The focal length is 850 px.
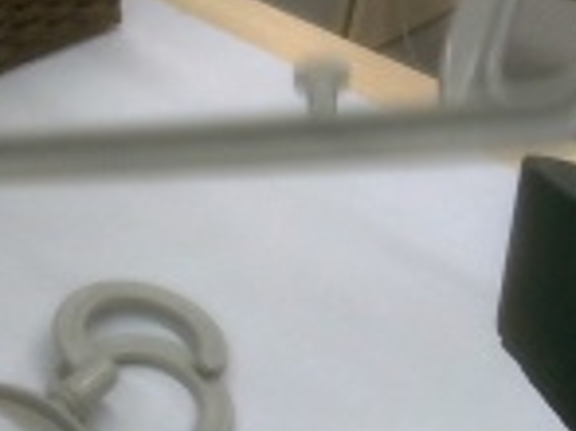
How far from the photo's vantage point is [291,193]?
1.375 feet

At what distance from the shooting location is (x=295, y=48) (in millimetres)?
576

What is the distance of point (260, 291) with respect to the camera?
1.180ft

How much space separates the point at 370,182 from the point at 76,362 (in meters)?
0.19

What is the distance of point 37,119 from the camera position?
1.413 feet

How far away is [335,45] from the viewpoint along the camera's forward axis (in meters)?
0.59

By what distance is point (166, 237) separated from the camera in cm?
37.6

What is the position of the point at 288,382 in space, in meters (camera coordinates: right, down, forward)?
(-0.002, 0.061, 0.325)

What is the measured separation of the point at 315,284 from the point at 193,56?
201 millimetres

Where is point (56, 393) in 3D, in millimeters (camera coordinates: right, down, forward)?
(-79, 61, 286)

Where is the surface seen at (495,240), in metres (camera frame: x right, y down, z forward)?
(0.093, 0.011, 0.419)

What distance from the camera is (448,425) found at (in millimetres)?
324

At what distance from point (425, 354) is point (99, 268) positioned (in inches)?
5.27

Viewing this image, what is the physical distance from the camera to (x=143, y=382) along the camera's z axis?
310mm

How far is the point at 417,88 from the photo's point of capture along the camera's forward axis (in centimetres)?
55.8
